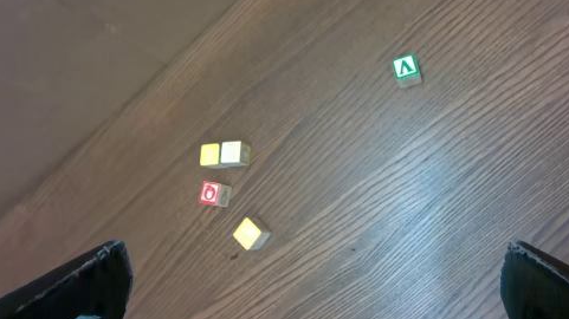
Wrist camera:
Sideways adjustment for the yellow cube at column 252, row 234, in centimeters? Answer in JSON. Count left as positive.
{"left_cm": 8.0}

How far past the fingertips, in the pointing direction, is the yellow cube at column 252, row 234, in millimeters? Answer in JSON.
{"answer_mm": 313}

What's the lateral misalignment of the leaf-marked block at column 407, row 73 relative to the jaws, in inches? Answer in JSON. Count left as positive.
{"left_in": -4.4}

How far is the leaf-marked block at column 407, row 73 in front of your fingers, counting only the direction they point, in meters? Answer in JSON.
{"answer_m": 0.380}

